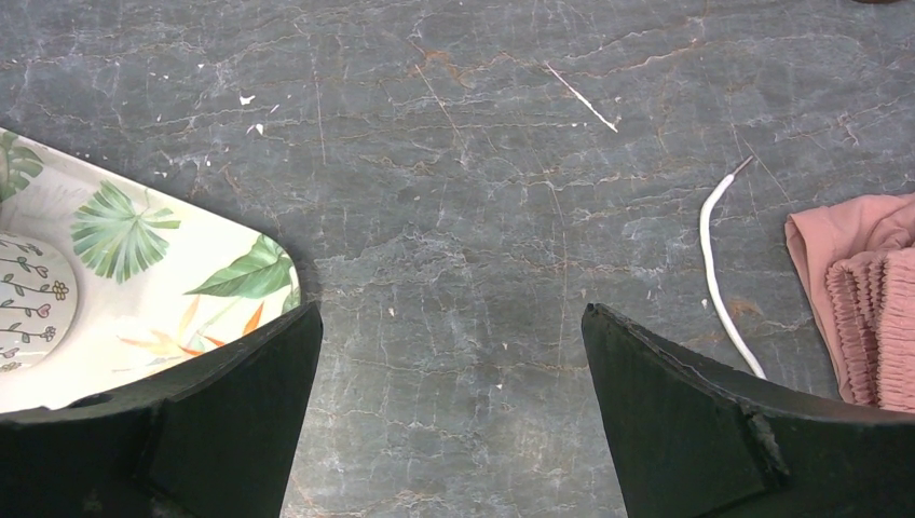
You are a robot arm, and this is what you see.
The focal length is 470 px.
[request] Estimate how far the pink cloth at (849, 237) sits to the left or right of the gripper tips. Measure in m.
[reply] 0.231 right
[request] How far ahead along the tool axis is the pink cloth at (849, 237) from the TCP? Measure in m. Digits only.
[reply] 0.098
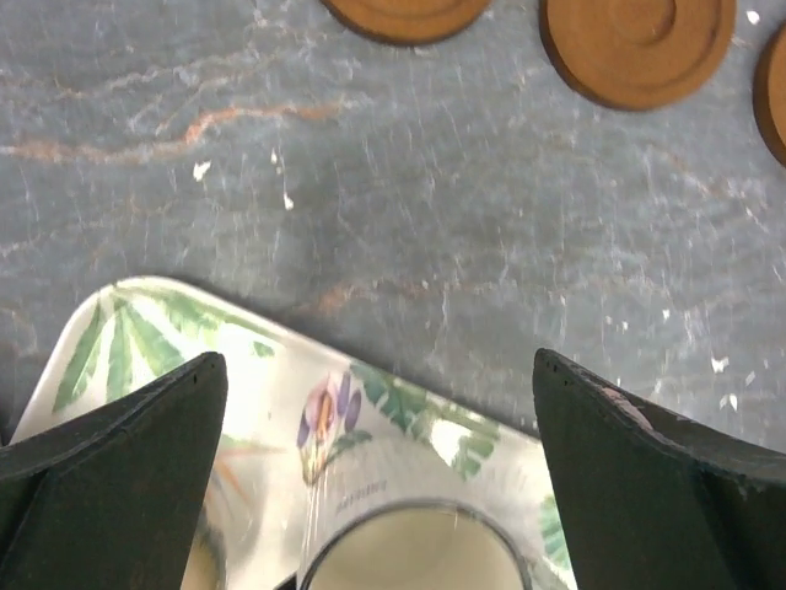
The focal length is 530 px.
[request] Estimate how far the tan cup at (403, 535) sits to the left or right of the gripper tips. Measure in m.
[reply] 0.009 right
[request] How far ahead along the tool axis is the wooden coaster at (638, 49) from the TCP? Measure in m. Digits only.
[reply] 0.208
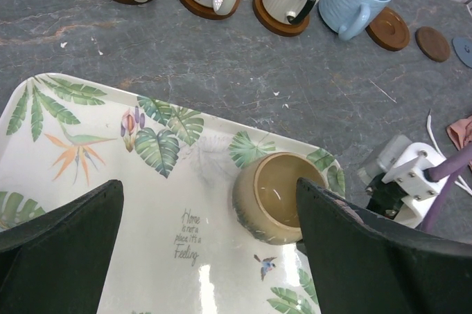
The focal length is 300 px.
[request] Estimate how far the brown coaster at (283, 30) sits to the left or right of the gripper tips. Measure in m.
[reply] 0.129 right
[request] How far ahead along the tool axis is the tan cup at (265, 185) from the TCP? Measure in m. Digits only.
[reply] 0.116
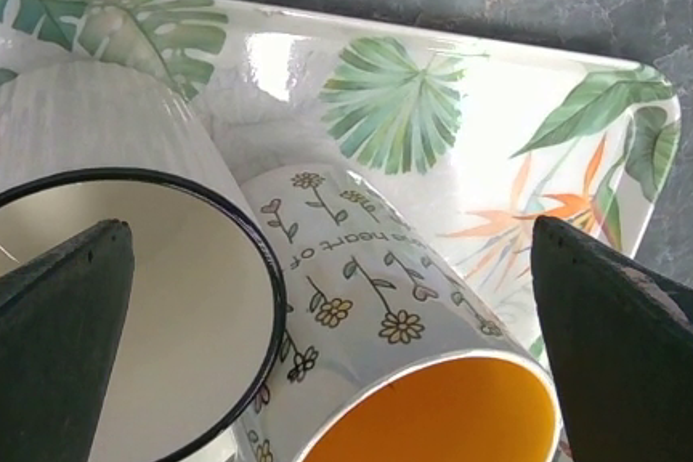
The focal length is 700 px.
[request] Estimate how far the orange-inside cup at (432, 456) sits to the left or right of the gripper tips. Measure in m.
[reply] 0.033 right
